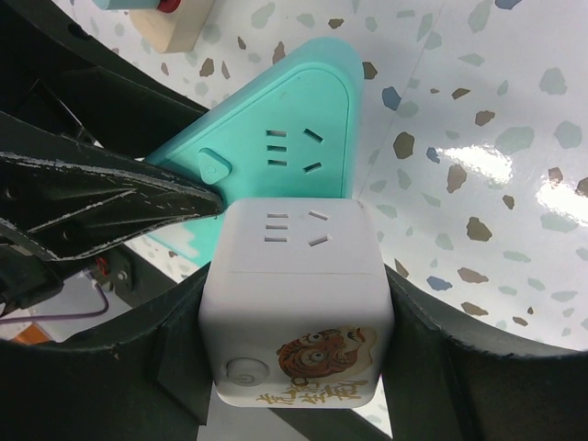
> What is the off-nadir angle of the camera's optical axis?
About 42°.
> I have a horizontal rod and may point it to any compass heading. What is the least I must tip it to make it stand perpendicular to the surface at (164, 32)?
About 87°.
